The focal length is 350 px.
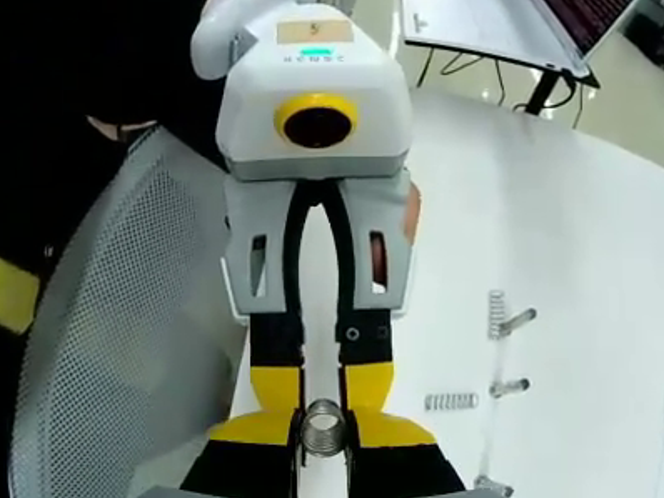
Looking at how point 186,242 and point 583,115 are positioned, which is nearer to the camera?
point 186,242

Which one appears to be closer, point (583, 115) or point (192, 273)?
point (192, 273)

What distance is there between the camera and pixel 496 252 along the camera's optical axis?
15.29 inches

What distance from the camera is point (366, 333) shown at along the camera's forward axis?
14.2cm

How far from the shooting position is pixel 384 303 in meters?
0.145

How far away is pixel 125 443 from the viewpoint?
0.232 meters

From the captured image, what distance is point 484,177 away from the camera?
439mm

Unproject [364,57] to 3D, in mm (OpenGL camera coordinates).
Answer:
(11, 60, -98)

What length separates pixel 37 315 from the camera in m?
0.176

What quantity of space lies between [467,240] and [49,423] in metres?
0.449

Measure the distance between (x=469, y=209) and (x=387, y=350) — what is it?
0.324 m

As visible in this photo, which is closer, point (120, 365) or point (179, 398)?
point (120, 365)

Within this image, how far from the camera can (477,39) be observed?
370 mm

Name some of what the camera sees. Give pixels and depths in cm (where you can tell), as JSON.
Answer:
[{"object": "spring", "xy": [321, 427], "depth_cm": 11.4}, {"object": "mesh chair", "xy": [105, 368]}]

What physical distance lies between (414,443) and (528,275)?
361 millimetres

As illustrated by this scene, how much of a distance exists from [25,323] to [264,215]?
175mm

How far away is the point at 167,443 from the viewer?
10.98 inches

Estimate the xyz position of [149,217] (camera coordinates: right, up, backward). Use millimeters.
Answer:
(-151, 27, -265)
